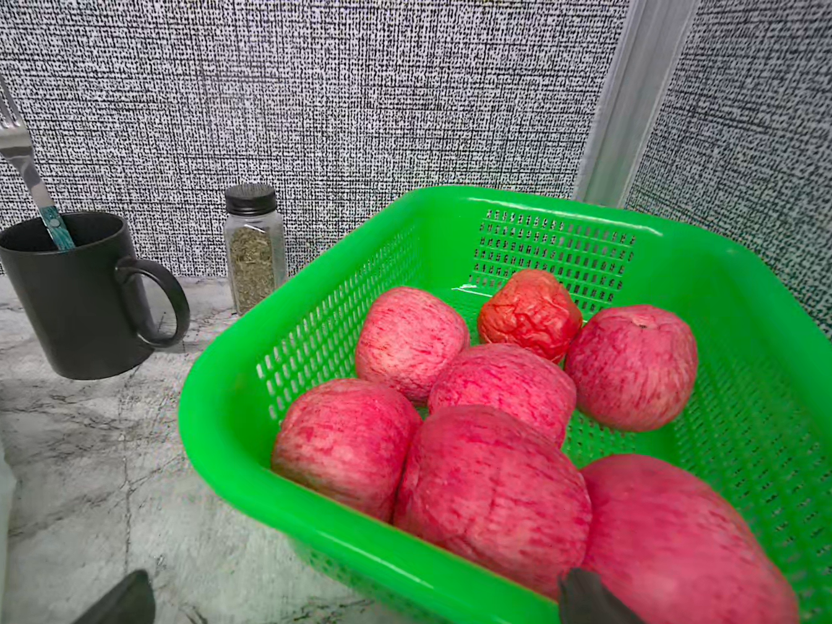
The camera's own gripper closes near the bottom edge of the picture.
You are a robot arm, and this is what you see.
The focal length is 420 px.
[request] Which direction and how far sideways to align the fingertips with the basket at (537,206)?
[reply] Right: 0.158 metres.
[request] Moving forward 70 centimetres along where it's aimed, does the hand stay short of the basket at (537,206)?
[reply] No.
